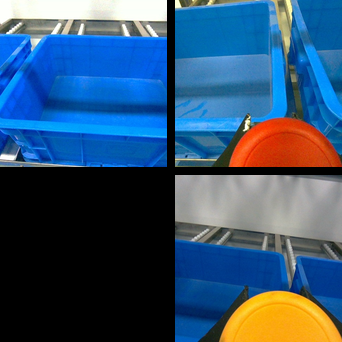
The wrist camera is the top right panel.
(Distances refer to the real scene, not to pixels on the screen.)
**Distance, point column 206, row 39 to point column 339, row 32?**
373 mm.

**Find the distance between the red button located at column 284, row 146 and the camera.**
59 mm.

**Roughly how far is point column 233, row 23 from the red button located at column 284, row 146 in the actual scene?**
364 mm.

